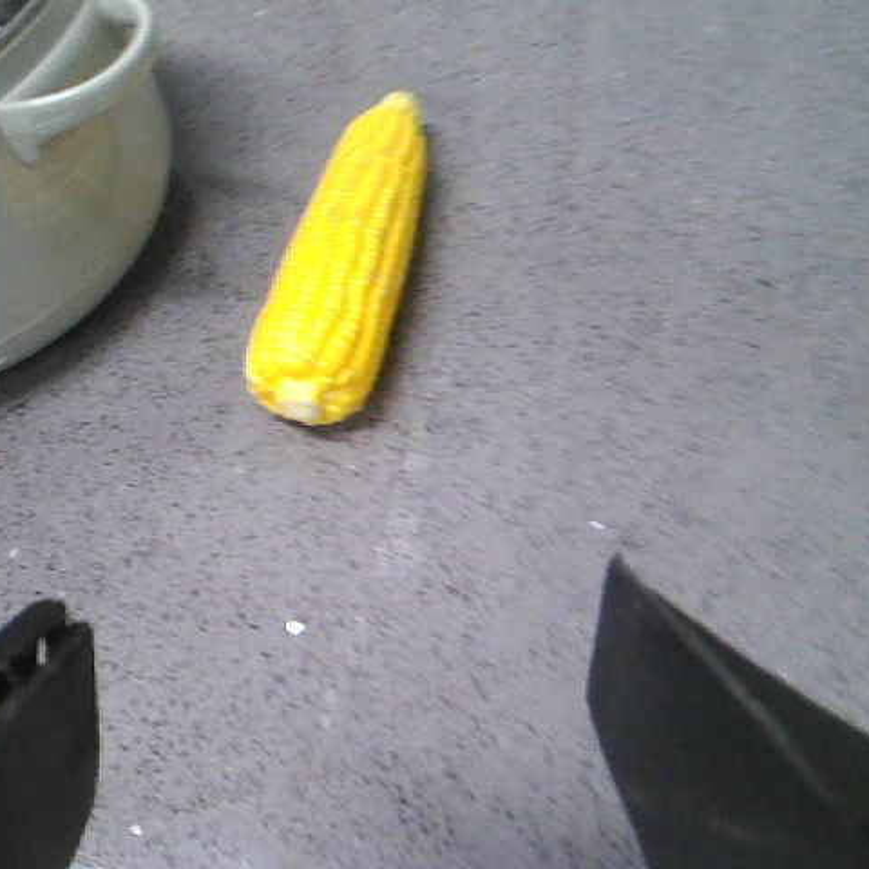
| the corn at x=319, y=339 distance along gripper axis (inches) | 8.4 |
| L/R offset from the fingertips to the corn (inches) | left by 0.2 |
